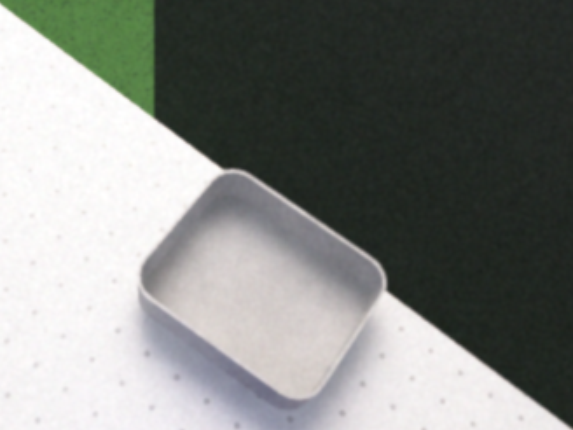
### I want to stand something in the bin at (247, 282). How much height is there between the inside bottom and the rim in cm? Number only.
2.7

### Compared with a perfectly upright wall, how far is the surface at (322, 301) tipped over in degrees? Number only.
90

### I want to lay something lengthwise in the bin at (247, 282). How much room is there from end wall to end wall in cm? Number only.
10.8

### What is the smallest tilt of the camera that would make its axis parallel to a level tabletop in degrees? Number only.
62

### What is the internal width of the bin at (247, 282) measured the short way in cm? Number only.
8.7

